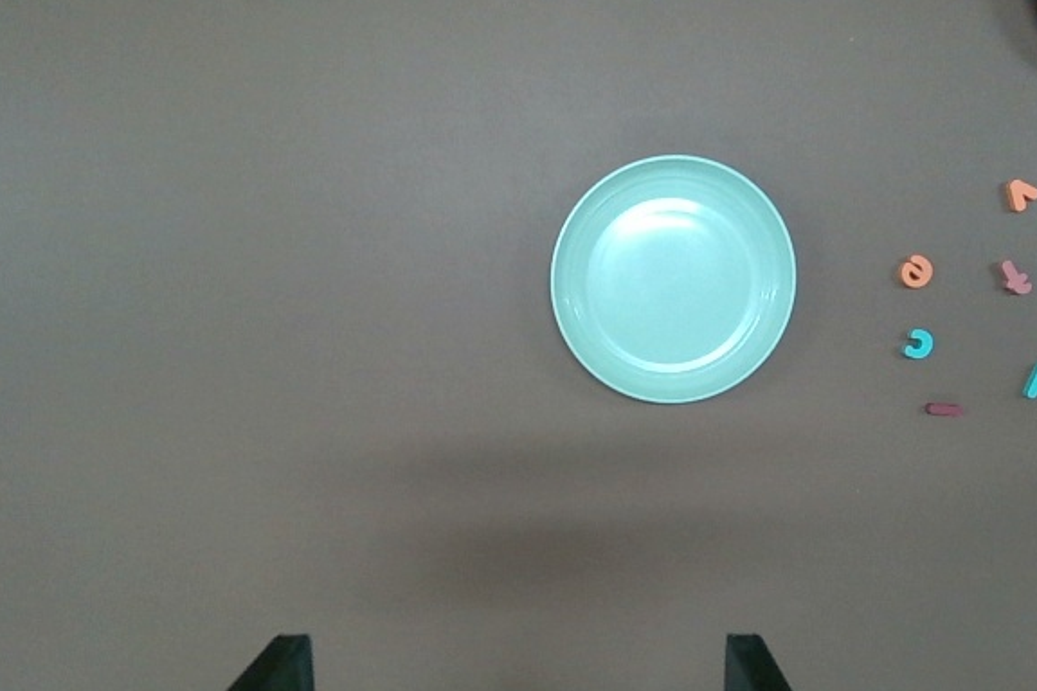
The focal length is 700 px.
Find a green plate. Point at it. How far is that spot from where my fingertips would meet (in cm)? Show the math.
Where the fingertips would meet: at (521, 649), depth ≈ 16.4 cm
Green plate: at (674, 261), depth ≈ 57.5 cm
Forward = object depth - fingertip depth = 57.5 - 16.4 = 41.1 cm
Right of the fingertips ≈ 10.0 cm
Down from the fingertips ≈ -16.4 cm
Distance = sqrt(forward^2 + right^2 + down^2) = sqrt(41.1^2 + 10.0^2 + (-16.4)^2) = 45.4 cm
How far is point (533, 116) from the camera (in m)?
0.564
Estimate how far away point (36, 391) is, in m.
0.600
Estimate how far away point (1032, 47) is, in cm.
55.4
